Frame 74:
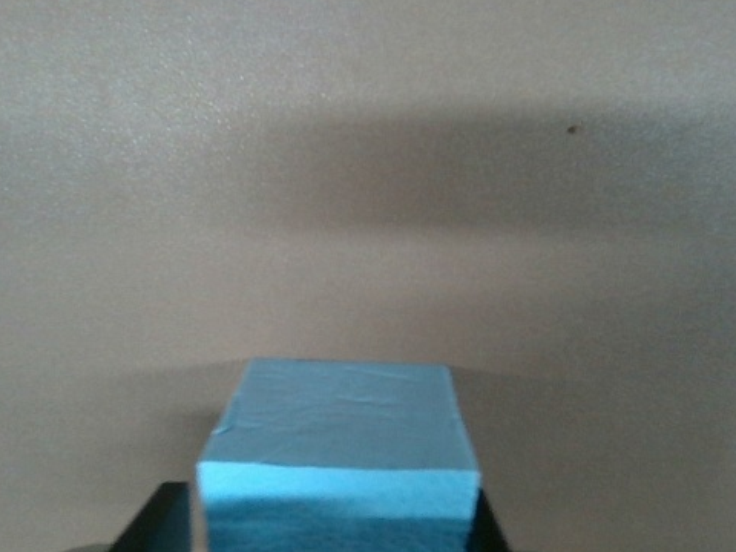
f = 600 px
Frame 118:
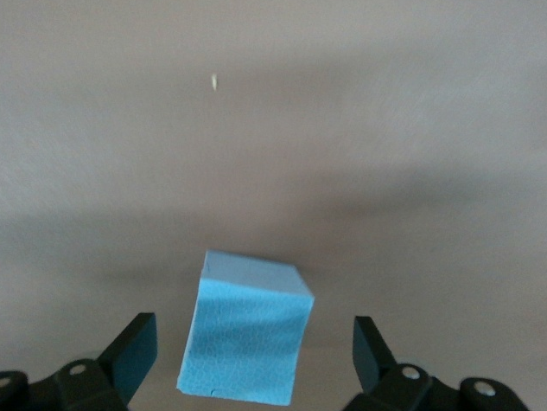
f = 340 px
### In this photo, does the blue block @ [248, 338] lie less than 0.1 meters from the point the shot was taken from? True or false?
False

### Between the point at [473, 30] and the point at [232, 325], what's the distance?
0.244 meters

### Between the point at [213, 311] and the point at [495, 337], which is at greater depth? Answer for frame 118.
The point at [495, 337]

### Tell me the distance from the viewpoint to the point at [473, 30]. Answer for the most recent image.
0.225 meters

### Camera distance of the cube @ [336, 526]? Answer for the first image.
0.118 meters

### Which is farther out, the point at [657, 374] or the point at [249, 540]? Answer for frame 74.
The point at [657, 374]

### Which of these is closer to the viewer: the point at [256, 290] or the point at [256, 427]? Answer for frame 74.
The point at [256, 427]

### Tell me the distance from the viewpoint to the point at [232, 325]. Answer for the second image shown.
0.160 meters

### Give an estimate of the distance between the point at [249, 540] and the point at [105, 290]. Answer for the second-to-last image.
0.088 meters

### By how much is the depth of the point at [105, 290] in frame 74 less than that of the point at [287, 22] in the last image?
0.040 meters

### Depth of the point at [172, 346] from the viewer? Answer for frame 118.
0.211 meters

